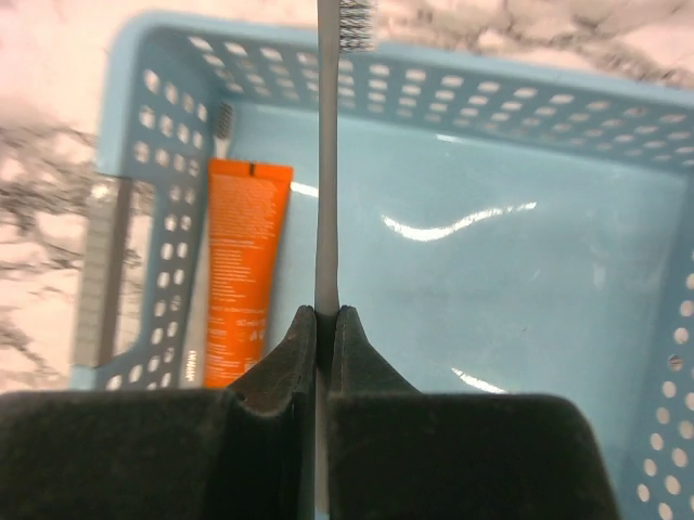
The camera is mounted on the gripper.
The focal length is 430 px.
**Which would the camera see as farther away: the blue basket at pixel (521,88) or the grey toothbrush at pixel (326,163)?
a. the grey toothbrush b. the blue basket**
b. the blue basket

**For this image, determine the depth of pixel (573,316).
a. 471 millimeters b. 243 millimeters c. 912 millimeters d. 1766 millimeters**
b. 243 millimeters

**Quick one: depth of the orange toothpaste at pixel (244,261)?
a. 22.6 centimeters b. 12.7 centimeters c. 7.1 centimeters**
a. 22.6 centimeters

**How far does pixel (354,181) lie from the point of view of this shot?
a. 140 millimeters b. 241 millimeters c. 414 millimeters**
b. 241 millimeters

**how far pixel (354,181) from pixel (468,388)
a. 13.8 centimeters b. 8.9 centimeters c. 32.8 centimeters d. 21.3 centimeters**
a. 13.8 centimeters

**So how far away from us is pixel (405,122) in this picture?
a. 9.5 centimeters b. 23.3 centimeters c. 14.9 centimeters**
b. 23.3 centimeters

